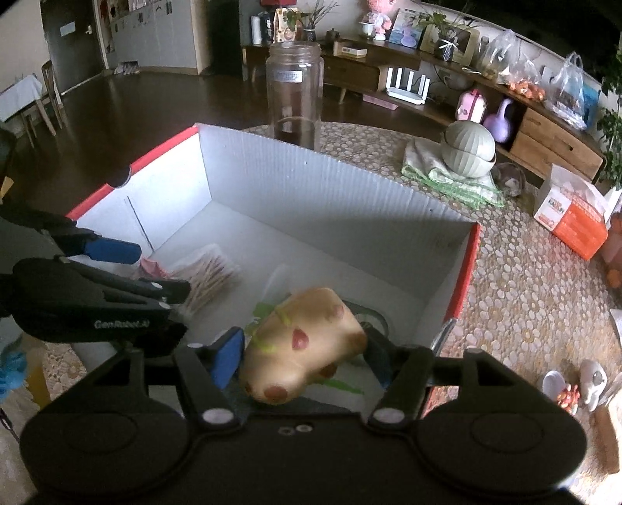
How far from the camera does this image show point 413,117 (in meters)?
1.580

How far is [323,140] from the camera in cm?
43.9

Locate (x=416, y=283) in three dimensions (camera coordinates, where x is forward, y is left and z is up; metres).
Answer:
(0.243, -0.098, -0.016)

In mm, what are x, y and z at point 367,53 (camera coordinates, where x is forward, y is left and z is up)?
(1394, -380, 1297)

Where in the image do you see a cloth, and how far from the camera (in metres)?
(429, 164), 0.383 metres

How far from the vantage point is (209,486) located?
0.118 ft

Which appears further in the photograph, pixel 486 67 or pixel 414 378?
pixel 486 67

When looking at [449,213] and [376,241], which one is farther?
[376,241]

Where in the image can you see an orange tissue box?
(572, 216)

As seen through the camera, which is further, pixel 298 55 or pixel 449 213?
pixel 298 55

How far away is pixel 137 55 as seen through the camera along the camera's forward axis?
255.2cm

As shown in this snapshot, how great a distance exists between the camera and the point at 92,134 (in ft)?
5.625

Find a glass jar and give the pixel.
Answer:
[294,95]

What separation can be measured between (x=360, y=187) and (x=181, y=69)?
322.4 centimetres

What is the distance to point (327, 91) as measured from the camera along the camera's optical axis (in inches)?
69.18

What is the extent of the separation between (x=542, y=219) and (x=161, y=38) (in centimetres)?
358.2

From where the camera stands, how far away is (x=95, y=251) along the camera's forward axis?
177 millimetres

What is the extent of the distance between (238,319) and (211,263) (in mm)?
56

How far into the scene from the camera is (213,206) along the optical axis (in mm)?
330

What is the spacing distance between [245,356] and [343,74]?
6.147 feet
